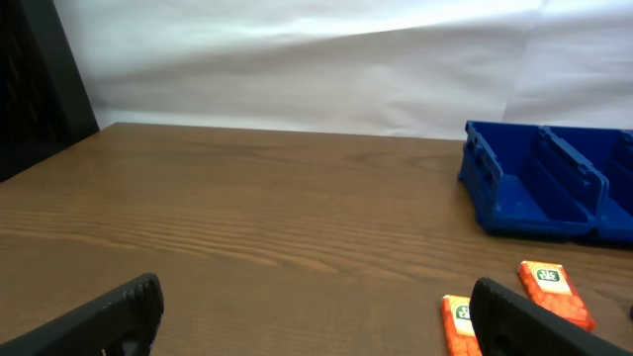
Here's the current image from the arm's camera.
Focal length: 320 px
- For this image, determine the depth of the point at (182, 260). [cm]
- 34 cm or so.
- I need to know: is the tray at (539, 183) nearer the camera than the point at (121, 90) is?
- Yes
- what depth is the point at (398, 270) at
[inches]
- Roughly 13 in from the viewpoint.
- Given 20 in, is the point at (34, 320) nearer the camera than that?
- Yes
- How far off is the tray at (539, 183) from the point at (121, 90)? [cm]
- Close to 76 cm.
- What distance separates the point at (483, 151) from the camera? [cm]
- That's 38 cm.
